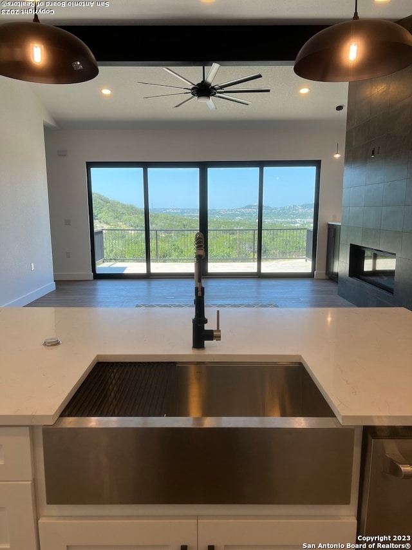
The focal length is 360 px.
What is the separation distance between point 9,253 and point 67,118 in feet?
10.1

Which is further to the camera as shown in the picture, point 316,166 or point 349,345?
point 316,166

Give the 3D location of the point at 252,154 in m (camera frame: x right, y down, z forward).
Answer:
(0.92, -2.39, 7.08)

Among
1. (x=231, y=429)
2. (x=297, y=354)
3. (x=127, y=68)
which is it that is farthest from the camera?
(x=127, y=68)

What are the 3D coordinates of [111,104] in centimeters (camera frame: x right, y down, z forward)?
(-161, -288, 605)

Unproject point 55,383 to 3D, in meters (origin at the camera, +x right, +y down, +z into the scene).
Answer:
(-0.42, 0.30, 1.00)

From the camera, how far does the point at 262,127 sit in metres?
6.95

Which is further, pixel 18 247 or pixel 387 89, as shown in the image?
pixel 18 247

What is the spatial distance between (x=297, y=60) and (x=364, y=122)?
3.93 metres

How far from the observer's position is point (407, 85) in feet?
12.0

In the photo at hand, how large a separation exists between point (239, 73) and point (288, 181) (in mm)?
2672

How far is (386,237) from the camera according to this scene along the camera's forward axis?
164 inches

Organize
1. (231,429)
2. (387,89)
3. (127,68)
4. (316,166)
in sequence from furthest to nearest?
(316,166) → (127,68) → (387,89) → (231,429)

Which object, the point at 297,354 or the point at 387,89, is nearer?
the point at 297,354

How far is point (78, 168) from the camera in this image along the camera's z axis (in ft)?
23.1

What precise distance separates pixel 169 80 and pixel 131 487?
5.52 m

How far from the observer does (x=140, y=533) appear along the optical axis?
87 cm

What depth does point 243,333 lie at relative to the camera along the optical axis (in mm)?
1431

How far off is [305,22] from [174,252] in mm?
4711

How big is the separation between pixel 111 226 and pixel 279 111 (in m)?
3.93

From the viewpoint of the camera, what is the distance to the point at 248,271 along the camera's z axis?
24.7 feet

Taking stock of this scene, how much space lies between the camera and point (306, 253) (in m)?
7.56

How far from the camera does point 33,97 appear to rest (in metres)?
5.64
